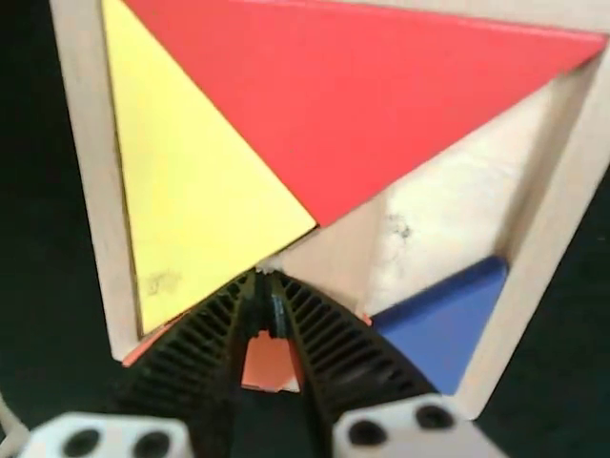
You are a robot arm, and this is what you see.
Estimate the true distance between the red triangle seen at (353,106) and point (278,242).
4.1 cm
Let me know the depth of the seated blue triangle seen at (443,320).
12.1 cm
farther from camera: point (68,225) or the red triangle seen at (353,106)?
point (68,225)
